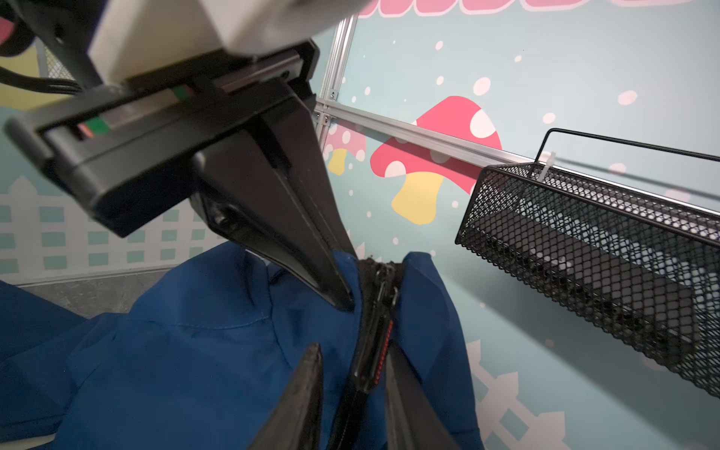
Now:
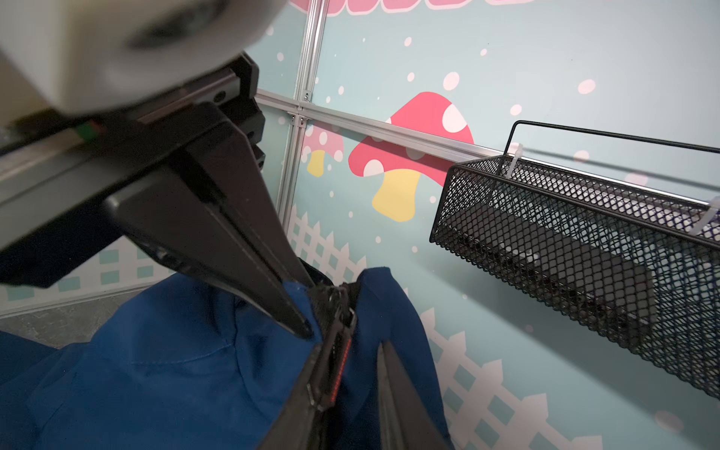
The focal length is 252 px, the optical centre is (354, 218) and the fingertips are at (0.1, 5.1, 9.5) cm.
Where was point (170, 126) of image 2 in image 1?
[248, 95]
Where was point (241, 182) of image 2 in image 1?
[304, 153]
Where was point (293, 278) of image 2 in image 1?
[342, 249]
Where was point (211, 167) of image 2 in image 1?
[280, 135]
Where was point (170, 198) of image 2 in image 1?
[247, 159]
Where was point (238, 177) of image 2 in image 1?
[302, 148]
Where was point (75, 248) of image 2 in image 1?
[158, 201]
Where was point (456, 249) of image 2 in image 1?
[482, 252]
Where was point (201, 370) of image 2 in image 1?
[242, 338]
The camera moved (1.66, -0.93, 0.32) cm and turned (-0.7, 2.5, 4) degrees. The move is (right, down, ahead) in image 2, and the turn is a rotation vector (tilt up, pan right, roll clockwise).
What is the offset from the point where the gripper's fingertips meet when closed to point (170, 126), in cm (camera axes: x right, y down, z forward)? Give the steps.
In image 1: (248, 95)
Lens distortion: small
Without the rotation = (248, 95) rotated by (0.7, -2.5, -4) degrees = (225, 97)
Shift in x = 225 − 170 = 55 px
Pixels from centre = 225 − 354 = -129 px
Depth = (focal length × move right − pixels from centre × move ahead) ÷ shift = (252 × 1.66 − (-129) × 0.32) ÷ 55 = (418.32 − (-41.28)) ÷ 55 = 459.6 ÷ 55 = 8.4 cm
Right of the camera ≈ -6.1 cm
Down from the camera ≈ -2.8 cm
Offset = (right, down, depth) − fingertips = (-6.1, -2.8, 8.4) − (0.1, 5.1, 9.5) = (-6.2, -7.9, -1.1) cm
Between the fingers? no
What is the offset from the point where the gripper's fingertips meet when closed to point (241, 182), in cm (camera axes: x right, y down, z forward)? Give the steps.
In image 1: (304, 153)
Lens distortion: small
Without the rotation = (304, 153) rotated by (0.7, -2.5, -4) degrees = (288, 153)
Shift in x = 288 − 241 = 47 px
Pixels from centre = 288 − 354 = -66 px
Depth = (focal length × move right − pixels from centre × move ahead) ÷ shift = (252 × 1.66 − (-66) × 0.32) ÷ 47 = (418.32 − (-21.12)) ÷ 47 = 439.44 ÷ 47 = 9.3 cm
Right of the camera = (x − centre x) × depth ÷ focal length = (241 − 354) × 9.3 ÷ 252 = -4.2 cm
Down from the camera = (y − centre y) × depth ÷ focal length = (182 − 218) × 9.3 ÷ 252 = -1.3 cm
Offset = (right, down, depth) − fingertips = (-4.2, -1.3, 9.3) − (0.1, 5.1, 9.5) = (-4.3, -6.4, -0.2) cm
Between the fingers? no
